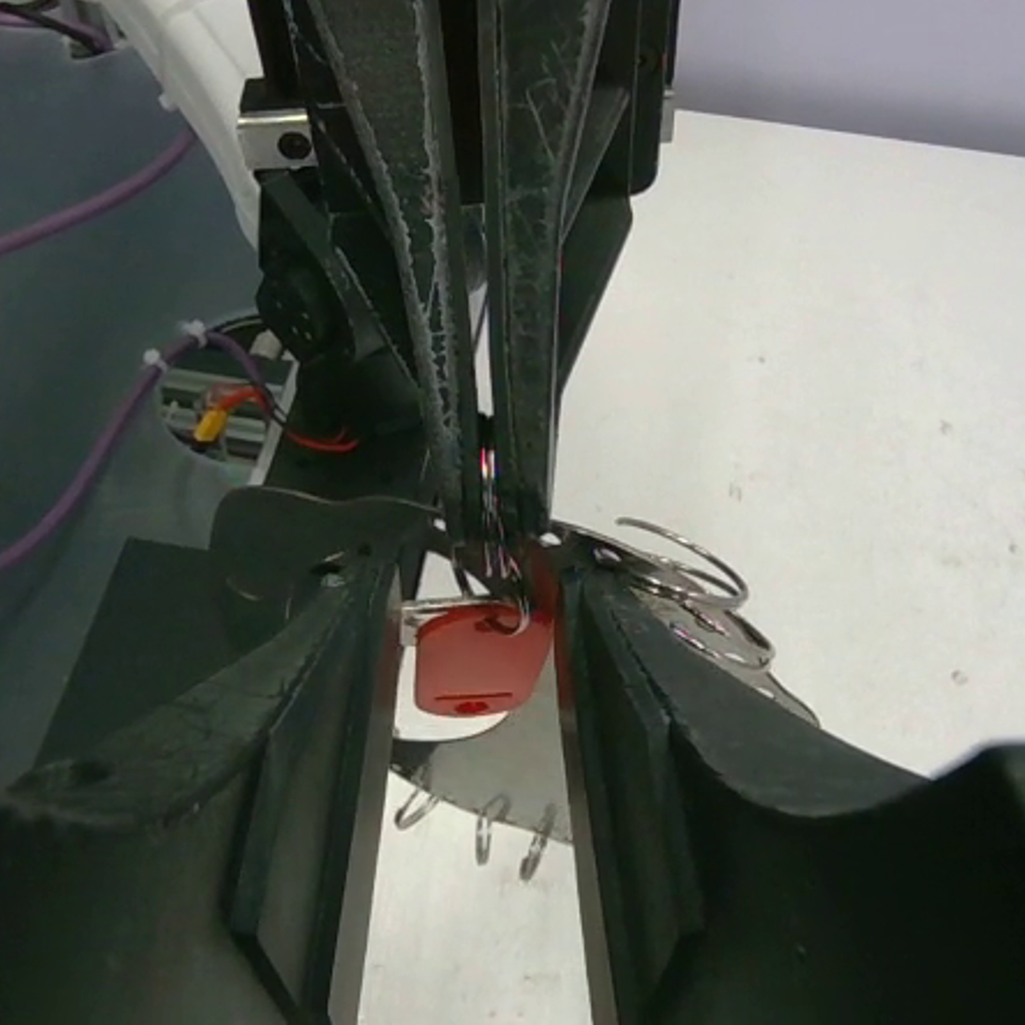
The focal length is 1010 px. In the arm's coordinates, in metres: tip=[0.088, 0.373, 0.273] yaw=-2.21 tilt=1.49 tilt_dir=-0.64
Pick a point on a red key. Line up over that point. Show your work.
Red key: at (479, 666)
Going straight down, the gripper lands at: (476, 592)
Gap right in the image ≈ 0.000 m
Gap up in the image ≈ -0.009 m
Image right, in the arm's axes = (cos(yaw), sin(yaw)) = (cos(-2.21), sin(-2.21)) = (-0.597, -0.803)
Image up, in the arm's axes = (-sin(yaw), cos(yaw)) = (0.803, -0.597)
Move = gap right * image right + gap up * image up = 0.000 * (-0.597, -0.803) + (-0.009) * (0.803, -0.597) = (-0.007, 0.005) m
Target = tip + move = (0.088, 0.373) + (-0.007, 0.005) = (0.081, 0.378) m
Distance to move = sqrt((-0.007)^2 + 0.005^2) = 0.009 m
Lined up before moving (within 0.02 m)? 0.009 < 0.02, so yes
